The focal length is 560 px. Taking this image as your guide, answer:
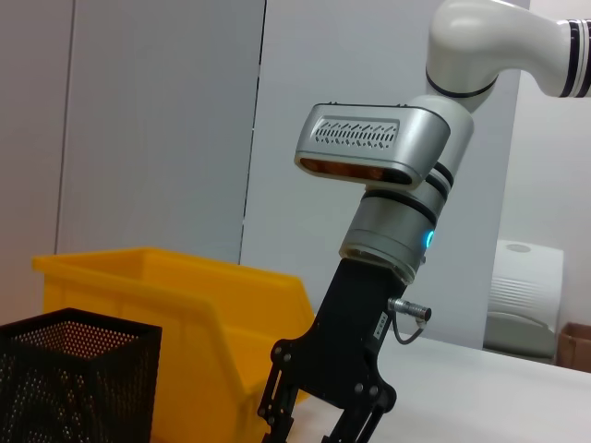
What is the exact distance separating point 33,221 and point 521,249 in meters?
2.60

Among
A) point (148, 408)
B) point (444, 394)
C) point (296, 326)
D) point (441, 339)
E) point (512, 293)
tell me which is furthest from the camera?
point (512, 293)

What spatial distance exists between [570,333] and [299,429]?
2.42 metres

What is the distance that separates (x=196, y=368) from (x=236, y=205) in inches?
21.15

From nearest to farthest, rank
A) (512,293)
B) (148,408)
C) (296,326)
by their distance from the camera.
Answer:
(148,408), (296,326), (512,293)

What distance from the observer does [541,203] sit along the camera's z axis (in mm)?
2799

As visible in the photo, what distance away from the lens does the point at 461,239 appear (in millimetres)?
848

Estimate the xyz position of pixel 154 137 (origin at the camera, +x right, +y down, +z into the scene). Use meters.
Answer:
(-0.169, -0.108, 0.708)

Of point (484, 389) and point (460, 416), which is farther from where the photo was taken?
point (484, 389)

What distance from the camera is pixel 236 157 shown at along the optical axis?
2.961 feet

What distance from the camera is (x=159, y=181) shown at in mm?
727

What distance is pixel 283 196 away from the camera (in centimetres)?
93.1

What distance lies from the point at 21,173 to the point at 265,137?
46.4cm

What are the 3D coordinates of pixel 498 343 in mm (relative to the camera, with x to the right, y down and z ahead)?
(861, 495, 2338)

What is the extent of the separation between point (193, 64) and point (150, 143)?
0.14 metres

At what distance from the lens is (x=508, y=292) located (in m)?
2.71

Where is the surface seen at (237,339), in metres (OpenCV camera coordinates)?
(-0.049, 0.109, 0.532)

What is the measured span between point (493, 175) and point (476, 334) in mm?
238

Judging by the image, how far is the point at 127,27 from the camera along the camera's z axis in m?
0.64

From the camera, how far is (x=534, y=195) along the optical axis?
9.208ft

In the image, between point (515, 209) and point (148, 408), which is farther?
point (515, 209)

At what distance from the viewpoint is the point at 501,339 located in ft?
7.91

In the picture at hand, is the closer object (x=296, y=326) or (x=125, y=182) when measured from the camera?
(x=296, y=326)
